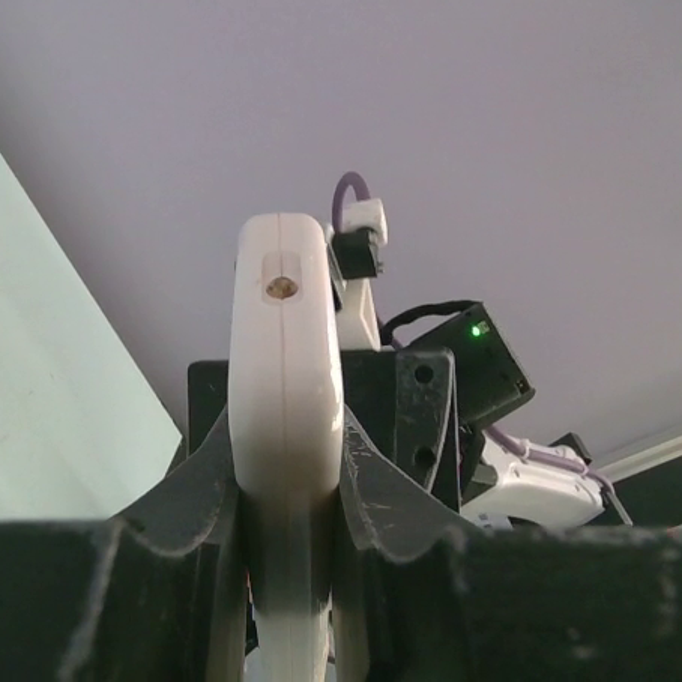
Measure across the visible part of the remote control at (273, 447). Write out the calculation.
Real size ≈ 1.7 cm
Edges: (232, 447), (341, 447)
Size in pixels = 341 - 232 = 109 px
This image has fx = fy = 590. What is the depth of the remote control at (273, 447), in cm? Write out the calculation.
Distance from the camera = focal length · real size / size in pixels = 590 · 1.7 / 109 = 9.2 cm
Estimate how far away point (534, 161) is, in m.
0.687
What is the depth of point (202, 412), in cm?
25.9
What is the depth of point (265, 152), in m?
0.706
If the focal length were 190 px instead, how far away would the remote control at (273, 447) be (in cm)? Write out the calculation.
Distance from the camera = focal length · real size / size in pixels = 190 · 1.7 / 109 = 3.0 cm
